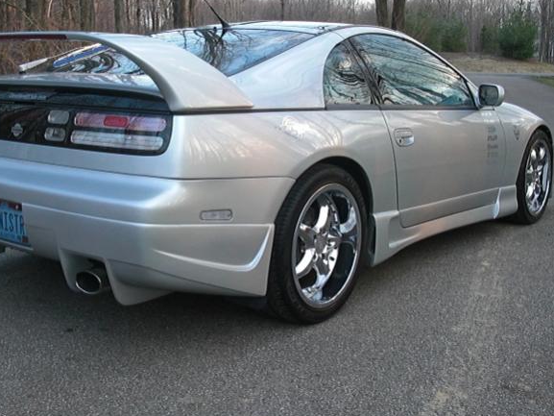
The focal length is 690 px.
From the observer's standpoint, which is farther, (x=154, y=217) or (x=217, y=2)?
(x=217, y=2)

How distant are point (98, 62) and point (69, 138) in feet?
2.56

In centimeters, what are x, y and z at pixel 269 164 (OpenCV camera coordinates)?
(-3, -19, 301)

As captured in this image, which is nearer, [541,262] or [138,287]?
[138,287]

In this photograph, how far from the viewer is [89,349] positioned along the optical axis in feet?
10.0

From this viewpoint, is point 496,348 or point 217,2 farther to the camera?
point 217,2

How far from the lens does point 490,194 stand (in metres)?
4.84

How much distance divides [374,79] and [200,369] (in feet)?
6.36

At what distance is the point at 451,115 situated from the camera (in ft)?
14.4

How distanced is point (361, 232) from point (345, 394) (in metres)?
1.10

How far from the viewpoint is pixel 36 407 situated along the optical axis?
2529 millimetres

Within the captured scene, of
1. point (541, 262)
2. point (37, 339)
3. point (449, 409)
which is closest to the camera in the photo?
point (449, 409)

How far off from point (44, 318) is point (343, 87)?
6.33ft

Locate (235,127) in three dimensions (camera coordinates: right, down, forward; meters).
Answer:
(-0.18, -0.34, 2.92)

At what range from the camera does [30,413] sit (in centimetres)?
249

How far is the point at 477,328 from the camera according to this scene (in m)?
3.43

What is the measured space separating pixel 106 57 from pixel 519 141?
10.3 ft

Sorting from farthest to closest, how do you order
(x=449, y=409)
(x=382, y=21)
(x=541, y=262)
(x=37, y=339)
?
(x=382, y=21) → (x=541, y=262) → (x=37, y=339) → (x=449, y=409)

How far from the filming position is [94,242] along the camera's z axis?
108 inches

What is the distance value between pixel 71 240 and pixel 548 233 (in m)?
3.76

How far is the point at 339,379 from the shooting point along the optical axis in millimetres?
2848

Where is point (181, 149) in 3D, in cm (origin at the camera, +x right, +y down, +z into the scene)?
(-38, -23, 272)

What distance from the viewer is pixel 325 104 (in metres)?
3.43
